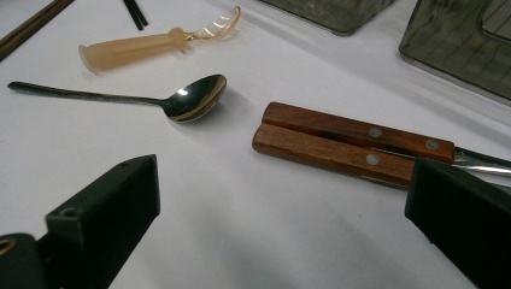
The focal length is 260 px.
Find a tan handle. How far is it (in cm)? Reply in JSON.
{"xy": [105, 55], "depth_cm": 19.8}
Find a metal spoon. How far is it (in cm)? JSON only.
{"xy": [191, 102], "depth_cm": 15.6}
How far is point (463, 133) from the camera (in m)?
0.140
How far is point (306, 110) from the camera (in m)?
0.146
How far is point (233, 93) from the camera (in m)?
0.176
